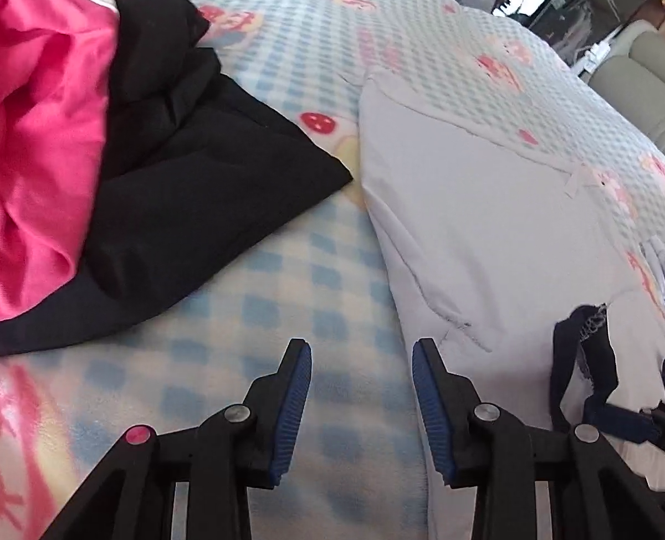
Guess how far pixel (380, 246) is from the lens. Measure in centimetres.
19.6 centimetres
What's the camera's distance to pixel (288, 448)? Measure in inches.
3.1 inches
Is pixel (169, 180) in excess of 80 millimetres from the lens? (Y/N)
Y
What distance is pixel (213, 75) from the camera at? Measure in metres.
0.224 metres
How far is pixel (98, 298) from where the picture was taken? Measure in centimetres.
11.0 centimetres
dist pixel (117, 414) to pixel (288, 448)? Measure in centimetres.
6.4 centimetres
